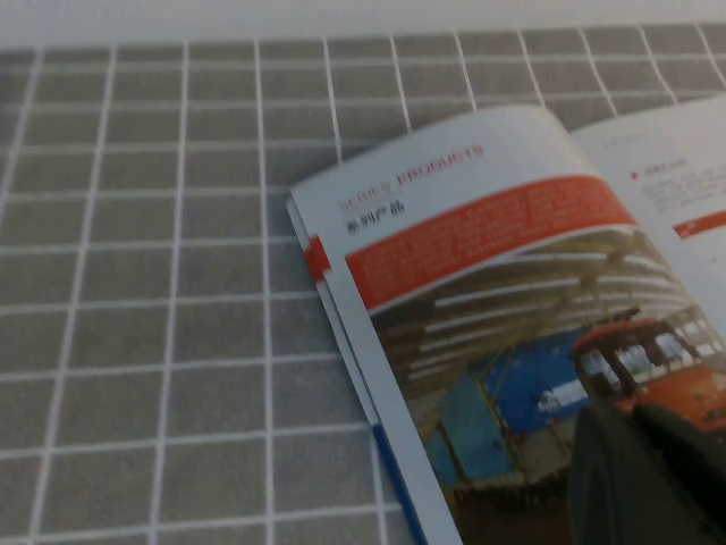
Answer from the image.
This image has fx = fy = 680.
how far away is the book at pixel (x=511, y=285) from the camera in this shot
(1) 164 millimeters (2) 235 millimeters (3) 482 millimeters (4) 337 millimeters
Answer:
(4)
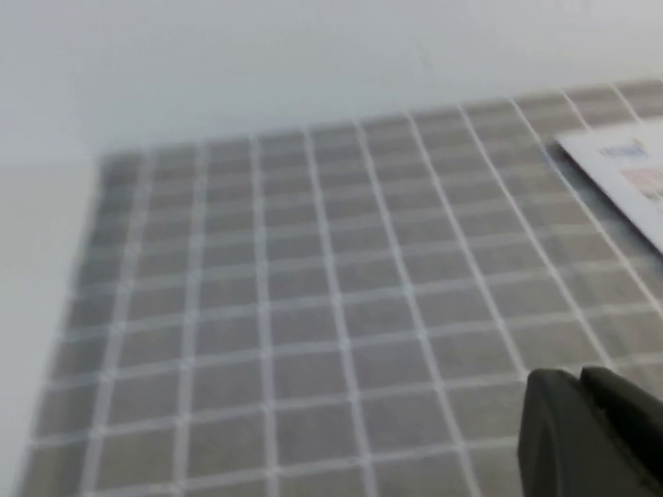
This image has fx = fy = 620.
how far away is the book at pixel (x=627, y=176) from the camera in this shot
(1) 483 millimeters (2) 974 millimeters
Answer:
(1)
